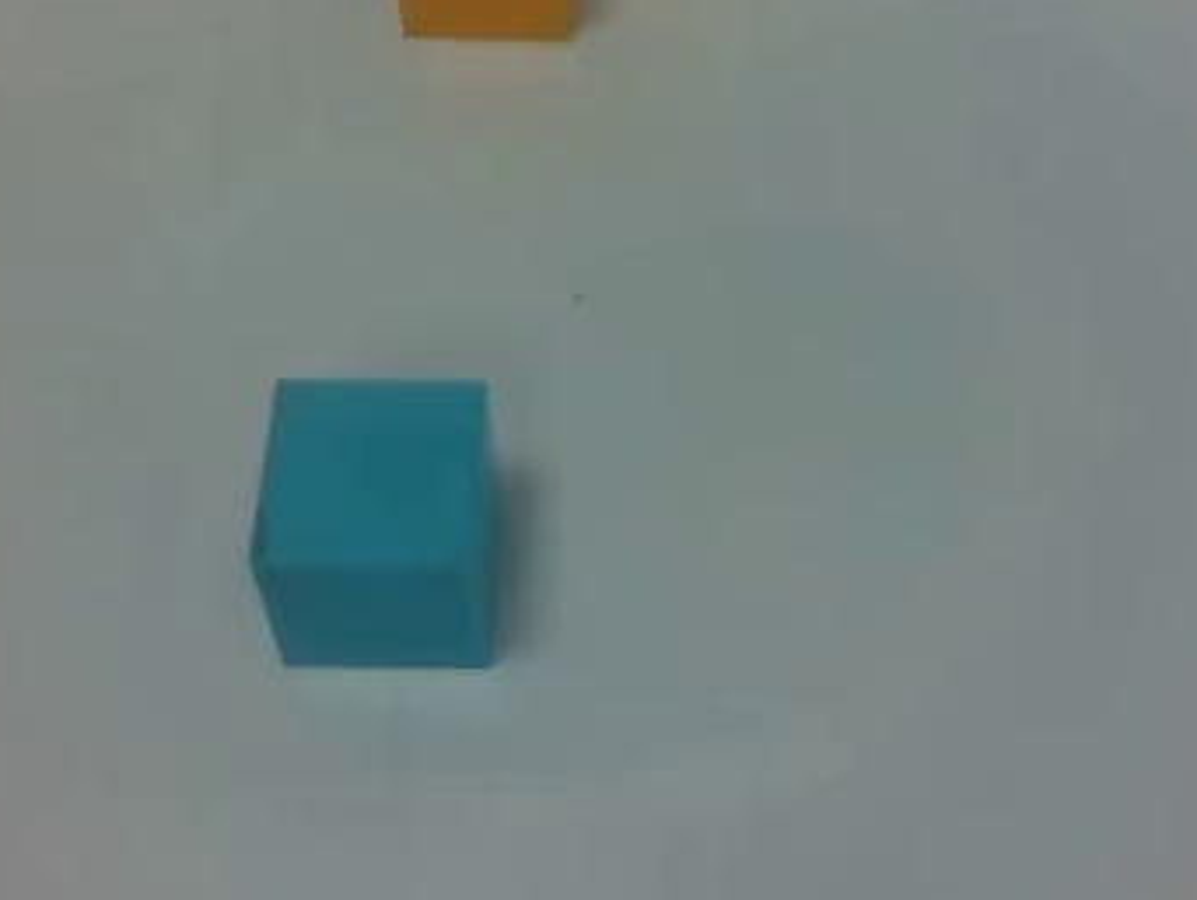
Is the teal-blue cube small enough across to fit a 20 millimetres opening? (yes/no)
No
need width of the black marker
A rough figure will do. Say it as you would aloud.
Not in view
